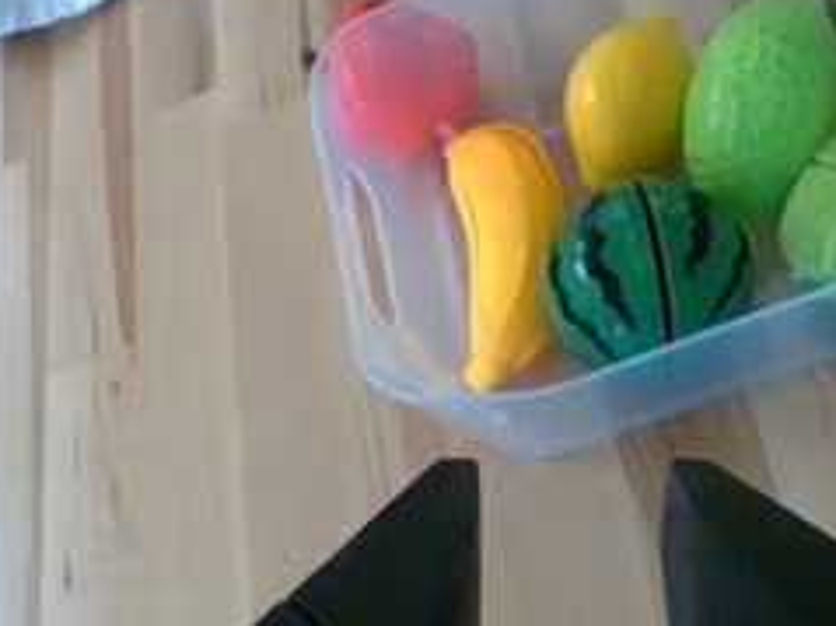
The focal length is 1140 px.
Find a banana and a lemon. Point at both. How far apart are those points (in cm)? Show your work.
Banana: at (505, 190), depth ≈ 35.8 cm
Lemon: at (631, 68), depth ≈ 35.8 cm
Offset across the image ≈ 5.6 cm
Depth offset = 35.8 - 35.8 = 0.0 cm
Total distance = √(offset across the image² + depth offset²) = √(5.6² + 0.0²) = 5.6 cm
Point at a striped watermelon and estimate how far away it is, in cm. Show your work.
Pixel: (655, 253)
Opposite edges: (547, 299), (740, 227)
Span in the image = √((740 - 547)² + (299 - 227)²) = 206 px
Actual span ≈ 6.0 cm
Depth = focal length × actual span / span in the image = 1140 × 6.0 / 206 = 33.2 cm
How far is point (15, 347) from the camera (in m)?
0.472
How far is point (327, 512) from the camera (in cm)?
38.7
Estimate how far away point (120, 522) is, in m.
0.416
